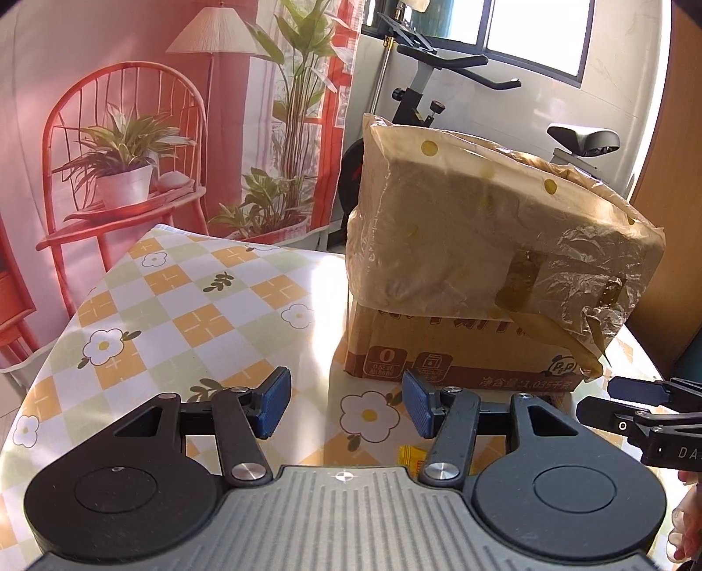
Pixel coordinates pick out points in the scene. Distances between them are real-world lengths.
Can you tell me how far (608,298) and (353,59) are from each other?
0.99 m

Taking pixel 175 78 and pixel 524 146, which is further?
pixel 524 146

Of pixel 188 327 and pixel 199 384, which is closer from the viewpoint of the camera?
pixel 199 384

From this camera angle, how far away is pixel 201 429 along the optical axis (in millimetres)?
90

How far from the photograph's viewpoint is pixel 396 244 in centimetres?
22.3

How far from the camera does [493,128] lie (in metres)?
1.10

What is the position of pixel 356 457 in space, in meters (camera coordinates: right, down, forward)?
(0.009, 0.133, 0.250)

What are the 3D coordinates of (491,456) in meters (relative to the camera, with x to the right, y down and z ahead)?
(0.136, 0.147, 0.257)

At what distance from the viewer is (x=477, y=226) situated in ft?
0.68

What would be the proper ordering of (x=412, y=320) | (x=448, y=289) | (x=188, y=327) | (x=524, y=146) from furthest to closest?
(x=524, y=146) → (x=188, y=327) → (x=412, y=320) → (x=448, y=289)

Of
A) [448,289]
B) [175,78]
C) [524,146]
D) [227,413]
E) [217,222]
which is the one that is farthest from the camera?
[524,146]

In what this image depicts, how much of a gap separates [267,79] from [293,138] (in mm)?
209

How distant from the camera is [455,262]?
0.23 meters

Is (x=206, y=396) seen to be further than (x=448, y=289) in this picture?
Yes

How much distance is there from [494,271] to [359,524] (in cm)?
21.8

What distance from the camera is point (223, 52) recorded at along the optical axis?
1.844 ft

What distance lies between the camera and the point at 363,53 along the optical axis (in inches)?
46.81

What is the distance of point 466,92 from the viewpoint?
3.636 feet

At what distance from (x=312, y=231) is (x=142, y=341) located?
2.966ft

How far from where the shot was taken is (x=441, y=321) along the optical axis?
0.860 ft

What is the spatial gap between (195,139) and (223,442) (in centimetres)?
78.6

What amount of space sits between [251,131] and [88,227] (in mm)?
479

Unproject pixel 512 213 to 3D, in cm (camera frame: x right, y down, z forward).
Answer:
(11.3, -5.7, 19.7)
